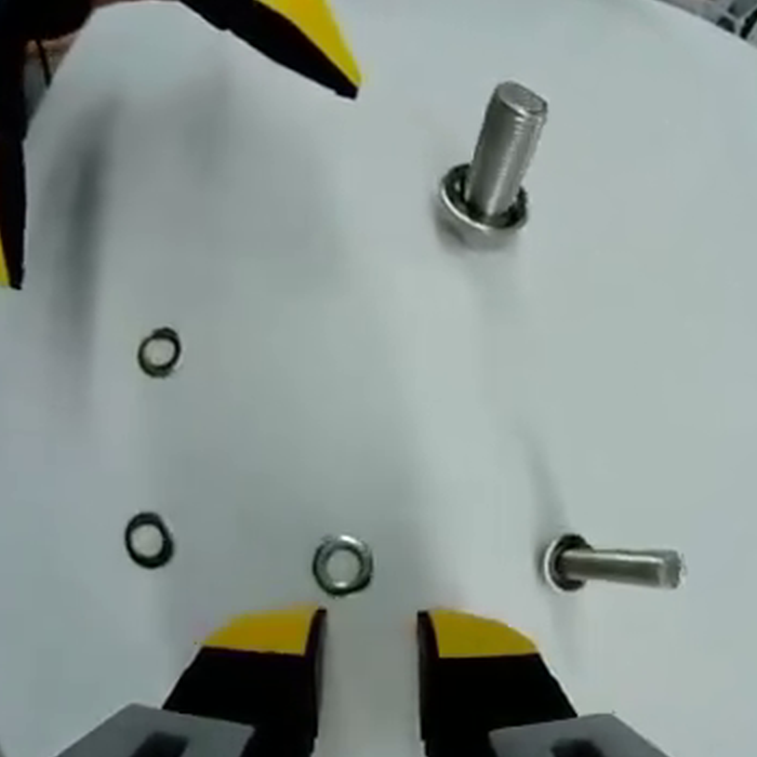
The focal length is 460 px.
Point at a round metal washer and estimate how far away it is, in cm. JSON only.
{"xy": [338, 543], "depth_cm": 13.9}
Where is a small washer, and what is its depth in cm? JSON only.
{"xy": [150, 543], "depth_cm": 13.9}
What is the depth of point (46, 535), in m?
0.138
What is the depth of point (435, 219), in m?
0.172
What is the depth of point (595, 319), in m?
0.161
